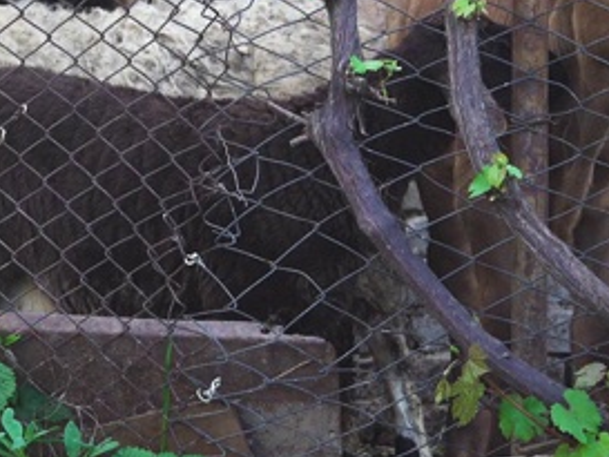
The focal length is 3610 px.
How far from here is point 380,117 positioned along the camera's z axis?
10.0 metres

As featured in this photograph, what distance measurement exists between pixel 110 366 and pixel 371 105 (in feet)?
4.58

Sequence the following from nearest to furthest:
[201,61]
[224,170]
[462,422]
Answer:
[462,422] < [224,170] < [201,61]

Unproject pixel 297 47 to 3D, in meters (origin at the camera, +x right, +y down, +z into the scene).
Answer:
(-0.02, -0.61, 12.10)

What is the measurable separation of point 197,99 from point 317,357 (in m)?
2.11

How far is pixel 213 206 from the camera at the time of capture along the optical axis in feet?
32.8

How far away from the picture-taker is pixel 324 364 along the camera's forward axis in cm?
882

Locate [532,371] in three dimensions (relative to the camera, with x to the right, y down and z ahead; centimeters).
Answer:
(49, 31, 780)

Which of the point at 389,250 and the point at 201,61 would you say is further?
the point at 201,61

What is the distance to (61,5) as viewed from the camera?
1345 cm

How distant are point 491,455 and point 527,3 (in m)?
2.11

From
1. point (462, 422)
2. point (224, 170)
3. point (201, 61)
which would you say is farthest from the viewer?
point (201, 61)

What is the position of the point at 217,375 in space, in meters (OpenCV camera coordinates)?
(-0.21, 0.36, 8.80)

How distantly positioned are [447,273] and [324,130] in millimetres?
2945

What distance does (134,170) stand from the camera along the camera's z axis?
33.6ft

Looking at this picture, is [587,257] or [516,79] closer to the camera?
[516,79]

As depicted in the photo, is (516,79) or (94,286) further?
(94,286)

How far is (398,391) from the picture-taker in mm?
10920

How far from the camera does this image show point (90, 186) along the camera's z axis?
34.2ft

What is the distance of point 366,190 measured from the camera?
8002 mm

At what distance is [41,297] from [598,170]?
170 cm

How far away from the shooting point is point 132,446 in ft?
28.3

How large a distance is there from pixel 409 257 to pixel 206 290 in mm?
2339
